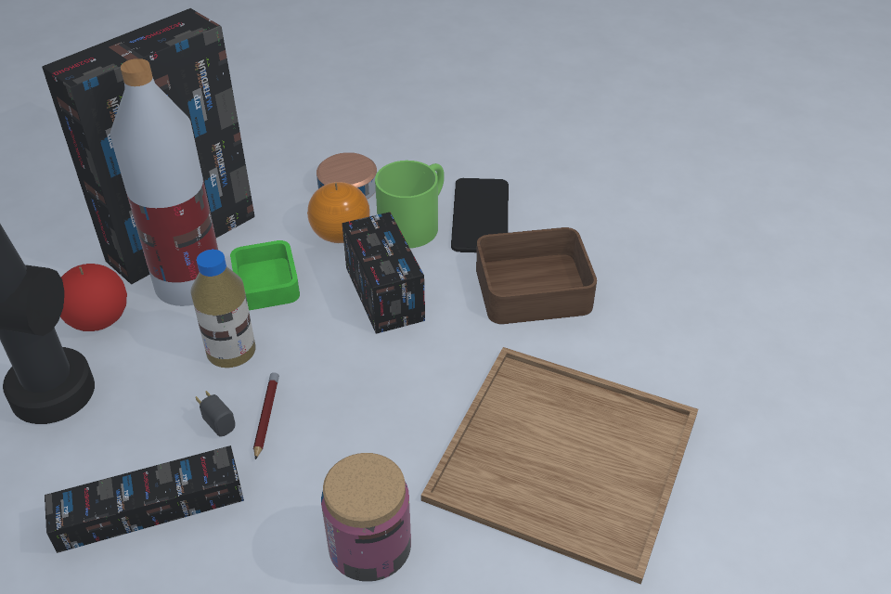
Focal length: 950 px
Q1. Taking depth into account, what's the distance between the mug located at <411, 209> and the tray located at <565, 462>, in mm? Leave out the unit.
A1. 398

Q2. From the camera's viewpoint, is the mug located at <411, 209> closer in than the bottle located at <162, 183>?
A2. No.

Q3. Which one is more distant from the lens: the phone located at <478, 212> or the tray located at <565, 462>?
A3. phone

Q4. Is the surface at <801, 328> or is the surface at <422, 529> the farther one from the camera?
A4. surface at <801, 328>

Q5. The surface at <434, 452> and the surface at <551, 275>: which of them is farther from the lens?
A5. surface at <551, 275>

